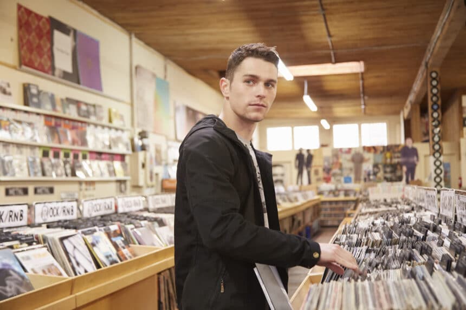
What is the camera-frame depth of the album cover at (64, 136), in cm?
746.1
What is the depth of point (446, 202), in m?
3.07
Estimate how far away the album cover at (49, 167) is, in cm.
707.0
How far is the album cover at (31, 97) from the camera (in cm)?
682.8
